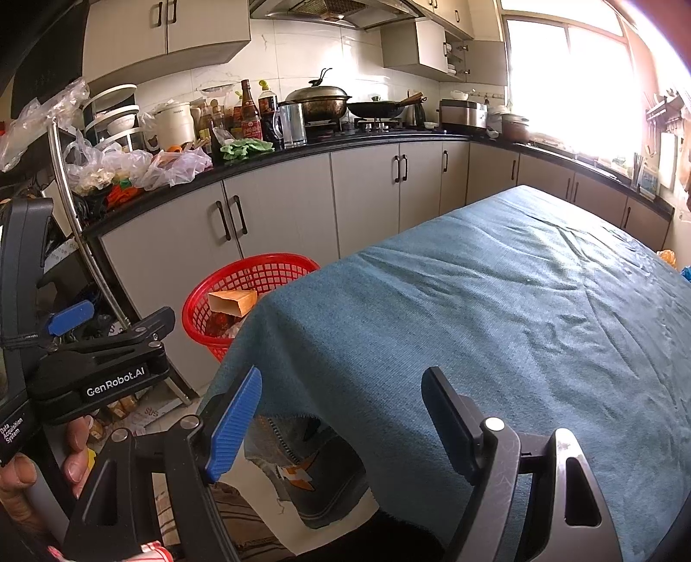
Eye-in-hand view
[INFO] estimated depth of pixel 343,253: 43 inches.
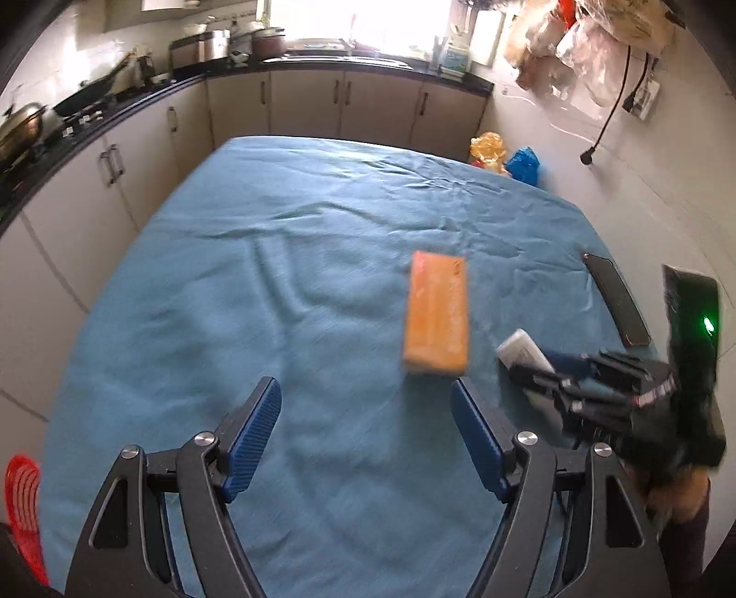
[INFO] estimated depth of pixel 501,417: 3 inches.
